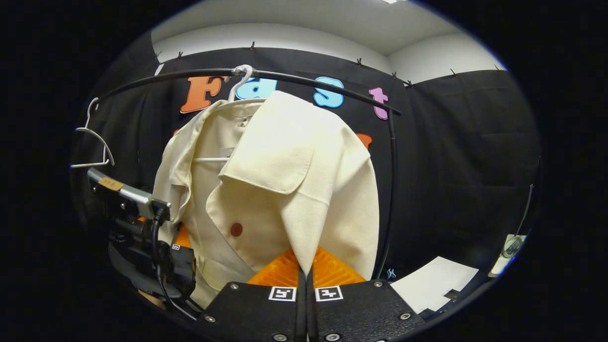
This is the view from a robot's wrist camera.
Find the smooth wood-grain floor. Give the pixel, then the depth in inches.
I can't spot any smooth wood-grain floor.
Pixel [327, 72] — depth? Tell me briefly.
The depth of pixel [327, 72] is 33.5 inches.
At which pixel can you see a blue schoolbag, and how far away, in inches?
This photo doesn't show any blue schoolbag.
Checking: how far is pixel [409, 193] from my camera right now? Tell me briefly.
The depth at pixel [409, 193] is 39.0 inches.
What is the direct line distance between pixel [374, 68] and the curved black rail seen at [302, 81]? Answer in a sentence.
The 3D distance between pixel [374, 68] and the curved black rail seen at [302, 81] comes to 46.7 inches.
